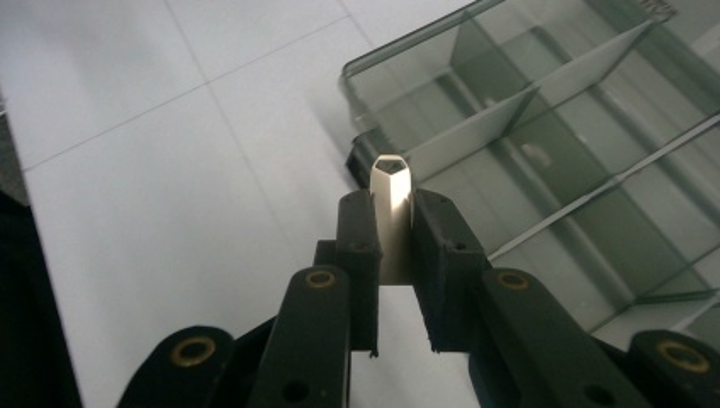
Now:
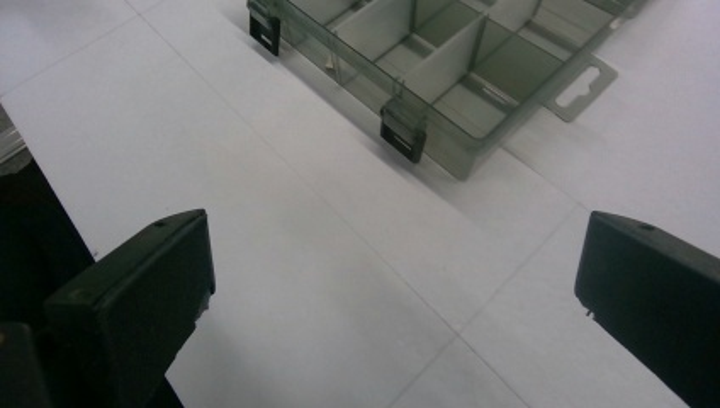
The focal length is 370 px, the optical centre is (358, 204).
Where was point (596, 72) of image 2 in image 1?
out of view
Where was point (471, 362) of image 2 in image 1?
out of view
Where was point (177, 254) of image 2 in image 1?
on the gripper
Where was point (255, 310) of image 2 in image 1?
out of view
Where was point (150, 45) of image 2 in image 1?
[213, 135]
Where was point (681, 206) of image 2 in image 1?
out of view
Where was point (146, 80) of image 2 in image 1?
[201, 193]
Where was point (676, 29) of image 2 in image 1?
out of view
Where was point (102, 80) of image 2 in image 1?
[148, 177]
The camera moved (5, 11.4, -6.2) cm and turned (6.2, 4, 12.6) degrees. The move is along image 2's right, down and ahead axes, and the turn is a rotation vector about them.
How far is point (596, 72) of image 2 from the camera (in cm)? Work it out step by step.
In image 1: out of view, so can't triangulate
Estimated depth: about 21.9 cm
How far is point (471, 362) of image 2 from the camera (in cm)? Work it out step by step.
In image 1: out of view, so can't triangulate
Estimated depth: about 16.0 cm
